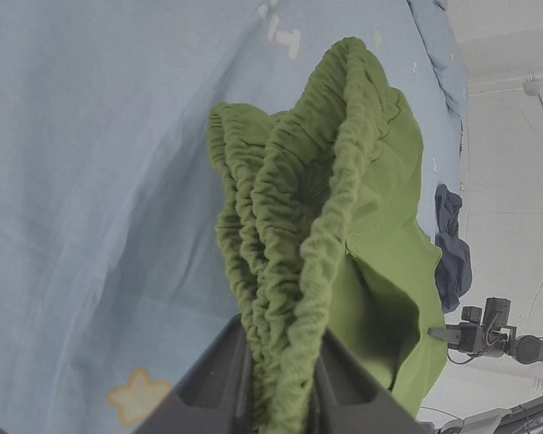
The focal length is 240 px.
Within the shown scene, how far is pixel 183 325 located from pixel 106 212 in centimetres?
6.9

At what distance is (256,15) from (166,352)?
20.7 centimetres

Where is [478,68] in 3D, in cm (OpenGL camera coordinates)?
(127.8, 87.4, -103.5)

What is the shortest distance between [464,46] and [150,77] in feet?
6.75

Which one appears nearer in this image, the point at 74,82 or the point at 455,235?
the point at 74,82

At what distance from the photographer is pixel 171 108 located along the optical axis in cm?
10.5

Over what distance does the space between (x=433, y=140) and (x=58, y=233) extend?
2.213 ft

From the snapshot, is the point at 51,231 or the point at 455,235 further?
the point at 455,235

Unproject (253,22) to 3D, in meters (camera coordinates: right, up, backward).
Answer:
(-0.012, 0.124, -0.127)

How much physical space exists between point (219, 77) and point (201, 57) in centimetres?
1.5

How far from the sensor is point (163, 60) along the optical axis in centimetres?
9.8

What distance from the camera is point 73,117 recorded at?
7.7 centimetres

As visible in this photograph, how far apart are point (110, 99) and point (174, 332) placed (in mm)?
116

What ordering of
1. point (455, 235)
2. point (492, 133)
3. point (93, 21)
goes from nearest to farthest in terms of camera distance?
point (93, 21)
point (455, 235)
point (492, 133)

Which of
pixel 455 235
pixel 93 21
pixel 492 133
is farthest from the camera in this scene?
pixel 492 133

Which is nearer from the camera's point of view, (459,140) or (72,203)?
(72,203)

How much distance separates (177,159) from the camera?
0.11 m

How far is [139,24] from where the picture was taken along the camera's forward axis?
0.09m

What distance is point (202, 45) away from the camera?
10.9 cm

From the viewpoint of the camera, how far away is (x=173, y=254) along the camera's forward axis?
0.378 feet

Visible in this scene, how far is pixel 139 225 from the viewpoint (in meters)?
0.10

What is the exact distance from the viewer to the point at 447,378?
0.71 metres

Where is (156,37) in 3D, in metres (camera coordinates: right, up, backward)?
(-0.057, 0.085, -0.093)
